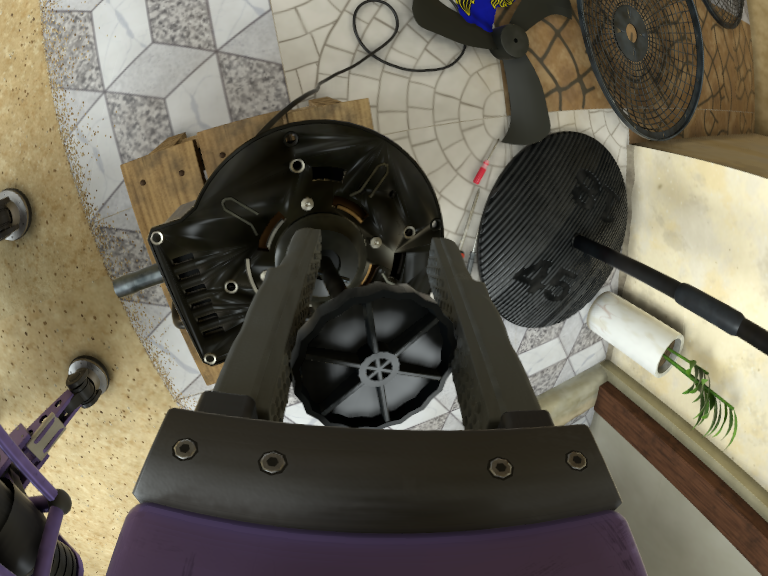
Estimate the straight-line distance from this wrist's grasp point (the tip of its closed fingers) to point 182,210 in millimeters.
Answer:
120

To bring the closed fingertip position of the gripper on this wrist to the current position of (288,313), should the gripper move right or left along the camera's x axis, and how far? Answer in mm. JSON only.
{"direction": "left", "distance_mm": 23}

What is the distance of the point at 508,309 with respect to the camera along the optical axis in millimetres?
840

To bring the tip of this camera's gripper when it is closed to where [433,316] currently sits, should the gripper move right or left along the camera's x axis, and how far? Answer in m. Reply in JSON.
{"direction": "right", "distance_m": 0.018}

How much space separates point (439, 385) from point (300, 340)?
0.156 ft

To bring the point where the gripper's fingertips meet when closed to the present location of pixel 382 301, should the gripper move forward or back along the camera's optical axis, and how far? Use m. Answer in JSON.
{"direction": "back", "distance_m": 0.064}

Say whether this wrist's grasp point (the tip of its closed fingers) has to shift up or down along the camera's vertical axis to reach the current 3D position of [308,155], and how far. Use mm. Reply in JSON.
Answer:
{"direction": "up", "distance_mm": 45}

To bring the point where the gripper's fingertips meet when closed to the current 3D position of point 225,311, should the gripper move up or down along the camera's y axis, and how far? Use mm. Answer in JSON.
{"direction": "down", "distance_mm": 29}

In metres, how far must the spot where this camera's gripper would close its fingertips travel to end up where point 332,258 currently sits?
0.03

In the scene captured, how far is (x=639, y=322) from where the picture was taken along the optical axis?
2.730 ft

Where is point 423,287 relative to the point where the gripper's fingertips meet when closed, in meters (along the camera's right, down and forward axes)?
(0.026, 0.016, 0.050)

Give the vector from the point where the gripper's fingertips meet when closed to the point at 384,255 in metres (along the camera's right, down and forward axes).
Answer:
(0.004, 0.000, 0.034)

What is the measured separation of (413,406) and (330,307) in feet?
0.15

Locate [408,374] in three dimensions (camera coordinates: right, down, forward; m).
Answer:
(0.007, 0.026, 0.111)

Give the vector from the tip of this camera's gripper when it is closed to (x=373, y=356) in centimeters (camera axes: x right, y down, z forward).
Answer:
(0.1, 3.6, -6.3)

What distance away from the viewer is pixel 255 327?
0.324 ft

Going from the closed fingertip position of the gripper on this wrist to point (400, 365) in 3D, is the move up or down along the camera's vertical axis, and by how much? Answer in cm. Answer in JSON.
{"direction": "down", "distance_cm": 4.0}

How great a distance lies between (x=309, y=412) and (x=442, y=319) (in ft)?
0.15

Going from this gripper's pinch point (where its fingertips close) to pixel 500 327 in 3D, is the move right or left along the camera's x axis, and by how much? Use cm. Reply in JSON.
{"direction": "right", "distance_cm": 3.8}

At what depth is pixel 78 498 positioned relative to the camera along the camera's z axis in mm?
702
